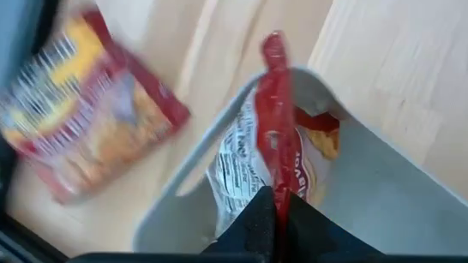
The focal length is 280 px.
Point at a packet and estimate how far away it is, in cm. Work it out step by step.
Position in the image: (86, 110)
Edges: (29, 159), (138, 60)
Span in pixels = sqrt((138 - 29)^2 + (159 - 60)^2) = 147 px
True span: about 12.7 cm
Depth = focal length * true span / span in pixels = 280 * 12.7 / 147 = 24.2 cm
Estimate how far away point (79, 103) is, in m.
0.219
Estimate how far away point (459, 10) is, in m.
0.169
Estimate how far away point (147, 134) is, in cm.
22.4
